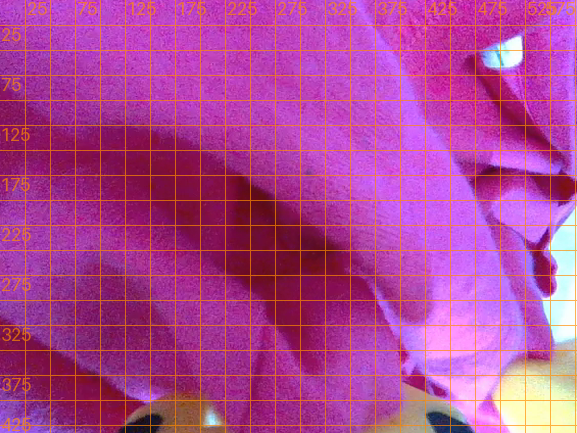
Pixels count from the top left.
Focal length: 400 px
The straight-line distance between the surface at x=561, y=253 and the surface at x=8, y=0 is 349 mm.
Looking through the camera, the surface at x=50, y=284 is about 83 mm away.
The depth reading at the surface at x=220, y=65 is 80 mm.
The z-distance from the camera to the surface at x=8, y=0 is 74 mm.
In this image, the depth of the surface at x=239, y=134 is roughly 80 mm.
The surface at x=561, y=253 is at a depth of 299 mm.
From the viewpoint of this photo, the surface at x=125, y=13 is 76 mm away.
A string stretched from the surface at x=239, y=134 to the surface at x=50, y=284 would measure 50 mm.
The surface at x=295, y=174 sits 82 mm from the camera.
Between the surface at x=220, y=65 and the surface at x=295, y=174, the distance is 26 mm.
